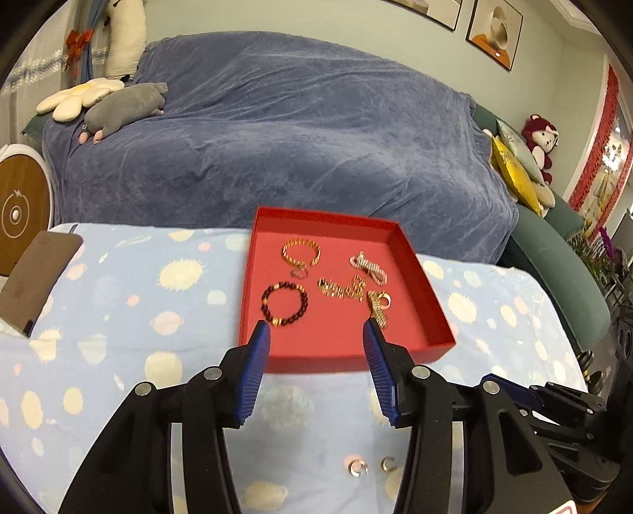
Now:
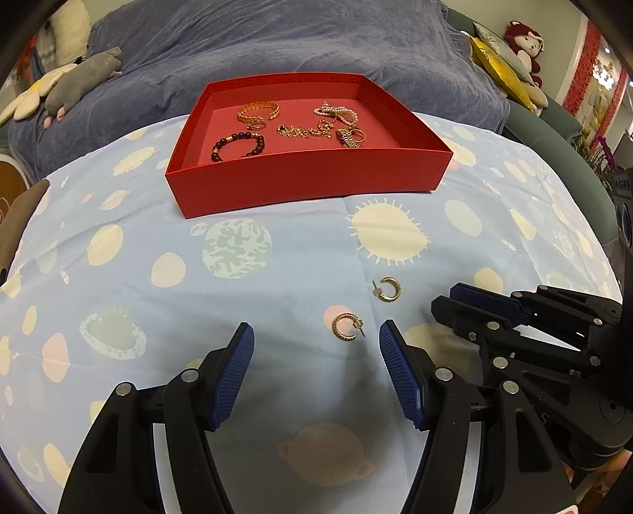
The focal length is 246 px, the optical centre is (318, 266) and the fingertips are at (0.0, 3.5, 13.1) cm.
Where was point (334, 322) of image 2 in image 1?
[349, 464]
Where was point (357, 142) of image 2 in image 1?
[383, 311]
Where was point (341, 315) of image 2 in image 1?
[354, 460]
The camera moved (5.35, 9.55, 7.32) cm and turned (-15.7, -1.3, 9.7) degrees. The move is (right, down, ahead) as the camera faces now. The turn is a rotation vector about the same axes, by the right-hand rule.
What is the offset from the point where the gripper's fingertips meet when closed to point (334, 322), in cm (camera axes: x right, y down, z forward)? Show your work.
Match in image 1: (349, 464)
Lens distortion: too large to triangulate
Depth ≈ 15.0 cm
Right of the camera = (x − centre x) × depth ÷ focal length = (334 − 318) × 15.0 ÷ 246 = 1.0 cm
Down from the camera = (y − centre y) × depth ÷ focal length = (322 − 266) × 15.0 ÷ 246 = 3.4 cm
From the fingertips = (right, down, depth) − fingertips = (1.0, 3.4, 15.0) − (0.0, 3.5, 13.1) = (1.0, -0.1, 1.9) cm
Would closing now pinch that exact spot? no
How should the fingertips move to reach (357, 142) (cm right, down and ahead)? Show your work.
Match in image 1: (383, 311)
Lens distortion: too large to triangulate
Depth ≈ 24.6 cm
Right of the camera ≈ 4.3 cm
Down from the camera ≈ -13.7 cm
From the fingertips = (right, down, depth) − fingertips = (4.3, -13.7, 24.6) − (0.0, 3.5, 13.1) = (4.3, -17.2, 11.5) cm
Would closing now pinch that exact spot? no
